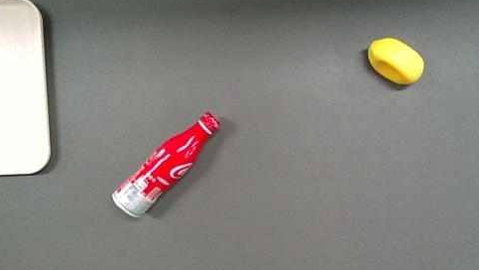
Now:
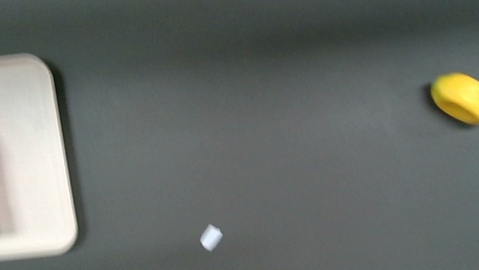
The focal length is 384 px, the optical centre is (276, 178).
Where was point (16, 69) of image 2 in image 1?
[9, 10]
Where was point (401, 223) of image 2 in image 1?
[338, 168]
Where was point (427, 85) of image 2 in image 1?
[364, 48]
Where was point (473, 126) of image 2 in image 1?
[402, 86]
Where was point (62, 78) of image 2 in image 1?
[51, 22]
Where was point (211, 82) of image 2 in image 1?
[180, 34]
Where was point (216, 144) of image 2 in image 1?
[181, 88]
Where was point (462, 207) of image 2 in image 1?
[392, 158]
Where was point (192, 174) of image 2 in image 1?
[158, 112]
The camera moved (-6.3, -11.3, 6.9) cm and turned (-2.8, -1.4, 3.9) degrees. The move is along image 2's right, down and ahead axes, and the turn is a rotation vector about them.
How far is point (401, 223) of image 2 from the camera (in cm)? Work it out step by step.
Match in image 1: (338, 168)
Lens distortion: small
With the camera's turn undone = (338, 168) rotated by (2.8, 1.4, -3.9) degrees = (346, 145)
Shift in y = 145 - 223 = -78 px
Pixels from centre = 145 - 178 = -33 px
Depth = (focal length × move down - pixels from centre × move ahead) / shift = (384 × (-11.3) - (-33) × 6.9) / (-78) = (-4339.2 - (-227.7)) / (-78) = -4111.5 / (-78) = 52.7 cm
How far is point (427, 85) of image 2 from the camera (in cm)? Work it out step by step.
Match in image 1: (364, 48)
Lens distortion: small
With the camera's turn undone = (364, 48) rotated by (2.8, 1.4, -3.9) degrees = (366, 20)
Shift in y = 20 - 85 = -65 px
Pixels from centre = 20 - 178 = -158 px
Depth = (focal length × move down - pixels from centre × move ahead) / shift = (384 × (-11.3) - (-158) × 6.9) / (-65) = (-4339.2 - (-1090.2)) / (-65) = -3249 / (-65) = 50.0 cm
